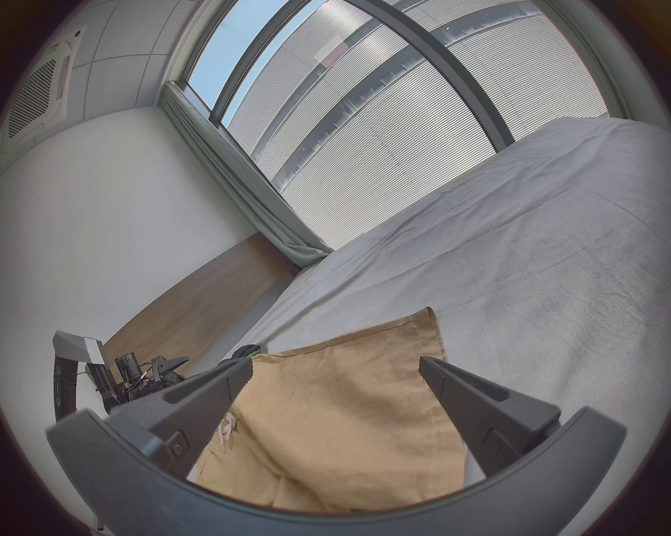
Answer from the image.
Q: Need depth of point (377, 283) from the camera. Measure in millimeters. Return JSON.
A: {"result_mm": 432}
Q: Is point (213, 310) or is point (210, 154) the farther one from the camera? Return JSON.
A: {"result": "point (210, 154)"}
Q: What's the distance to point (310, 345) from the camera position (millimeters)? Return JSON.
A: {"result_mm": 381}
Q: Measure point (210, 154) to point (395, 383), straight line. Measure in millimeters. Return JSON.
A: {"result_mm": 1754}
